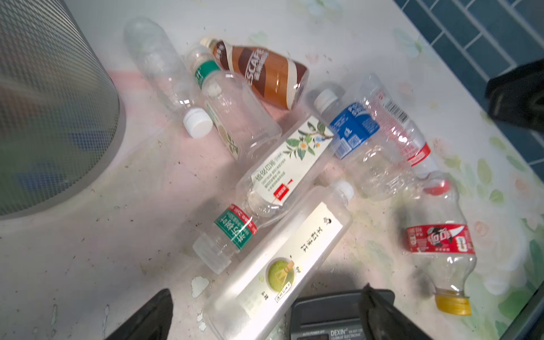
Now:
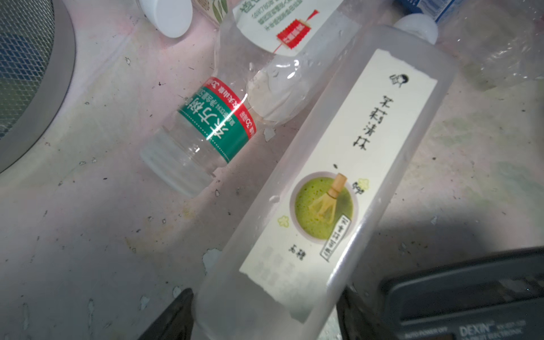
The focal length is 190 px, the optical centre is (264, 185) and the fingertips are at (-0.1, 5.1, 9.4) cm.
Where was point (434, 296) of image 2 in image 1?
[317, 311]
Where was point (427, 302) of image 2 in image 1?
[314, 314]
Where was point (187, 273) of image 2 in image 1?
[179, 291]
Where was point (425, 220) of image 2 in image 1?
[327, 270]
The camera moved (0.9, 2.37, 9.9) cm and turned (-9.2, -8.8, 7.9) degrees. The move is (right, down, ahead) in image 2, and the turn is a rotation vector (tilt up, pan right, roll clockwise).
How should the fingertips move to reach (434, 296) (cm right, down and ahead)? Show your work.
Same point in image 1: (317, 311)
Lens distortion: small
Without the rotation = (317, 311) rotated by (9.2, 8.8, -7.9) degrees = (359, 267)
Disparity in x = 359 - 434 = -75 px
Pixels from centre = 359 - 264 = 95 px
Depth = (focal length * move right - pixels from centre * move ahead) / disparity = (190 * 0.9 - 95 * 9.9) / (-75) = (171 - 940.5) / (-75) = -769.5 / (-75) = 10.3 cm
Right of the camera: about 9.2 cm
Down from the camera: about 5.6 cm
Offset = (right, down, depth) - fingertips = (9.2, 5.6, 10.3) - (-0.1, 5.1, 9.4) = (9.3, 0.5, 0.9) cm
Between the fingers? no
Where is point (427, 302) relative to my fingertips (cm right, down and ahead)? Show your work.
Same point in image 1: (314, 314)
Lens distortion: small
Without the rotation = (314, 314) rotated by (9.2, 8.8, -7.9) degrees = (356, 270)
Disparity in x = 356 - 427 = -71 px
Pixels from centre = 356 - 264 = 92 px
Depth = (focal length * move right - pixels from centre * move ahead) / disparity = (190 * 0.9 - 92 * 9.9) / (-71) = (171 - 910.8) / (-71) = -739.8 / (-71) = 10.4 cm
Right of the camera: about 9.0 cm
Down from the camera: about 5.9 cm
Offset = (right, down, depth) - fingertips = (9.0, 5.9, 10.4) - (-0.1, 5.1, 9.4) = (9.1, 0.8, 1.0) cm
Between the fingers? no
